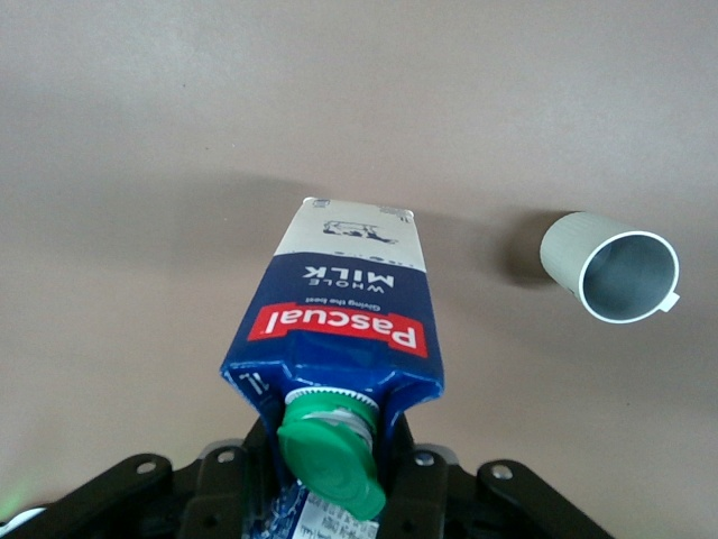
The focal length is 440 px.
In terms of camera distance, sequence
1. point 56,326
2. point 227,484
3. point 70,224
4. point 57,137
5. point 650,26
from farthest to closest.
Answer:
point 56,326 → point 70,224 → point 57,137 → point 650,26 → point 227,484

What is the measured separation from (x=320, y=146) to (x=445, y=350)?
0.26 m

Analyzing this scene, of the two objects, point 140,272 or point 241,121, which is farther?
point 140,272

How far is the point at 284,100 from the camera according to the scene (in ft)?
1.33

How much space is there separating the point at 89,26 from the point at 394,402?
1.452 feet

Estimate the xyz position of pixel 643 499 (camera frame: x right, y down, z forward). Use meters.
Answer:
(0.368, 0.295, 0.565)

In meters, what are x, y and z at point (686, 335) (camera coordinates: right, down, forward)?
(0.365, 0.069, 0.486)

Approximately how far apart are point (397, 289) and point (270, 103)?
1.012ft

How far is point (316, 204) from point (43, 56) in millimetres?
332

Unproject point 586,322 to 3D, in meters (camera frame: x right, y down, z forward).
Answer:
(0.248, 0.054, 0.480)

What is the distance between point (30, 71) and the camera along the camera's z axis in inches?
15.55

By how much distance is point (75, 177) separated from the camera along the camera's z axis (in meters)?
0.43

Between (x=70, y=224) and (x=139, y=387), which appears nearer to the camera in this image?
(x=70, y=224)

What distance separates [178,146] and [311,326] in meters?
0.35

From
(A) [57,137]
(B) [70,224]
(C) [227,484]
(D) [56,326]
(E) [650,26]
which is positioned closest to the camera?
(C) [227,484]

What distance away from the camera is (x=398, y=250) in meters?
0.20

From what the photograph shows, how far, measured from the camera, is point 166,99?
40.3 cm

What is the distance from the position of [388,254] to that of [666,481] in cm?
59.2

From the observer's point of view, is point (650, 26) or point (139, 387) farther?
point (139, 387)

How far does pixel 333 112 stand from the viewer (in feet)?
1.34

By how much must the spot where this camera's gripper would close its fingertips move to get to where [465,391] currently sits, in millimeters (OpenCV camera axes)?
(130, 75, 344)

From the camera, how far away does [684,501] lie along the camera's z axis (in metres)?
0.57

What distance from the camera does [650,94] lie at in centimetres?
40.3

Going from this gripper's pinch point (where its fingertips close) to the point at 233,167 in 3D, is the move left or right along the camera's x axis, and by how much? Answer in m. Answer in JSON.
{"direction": "left", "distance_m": 0.115}

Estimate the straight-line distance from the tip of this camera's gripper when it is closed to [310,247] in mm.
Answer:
81

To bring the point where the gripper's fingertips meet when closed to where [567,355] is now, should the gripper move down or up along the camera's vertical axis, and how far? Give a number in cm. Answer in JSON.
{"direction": "down", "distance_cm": 3.0}

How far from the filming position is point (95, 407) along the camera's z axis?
0.52m
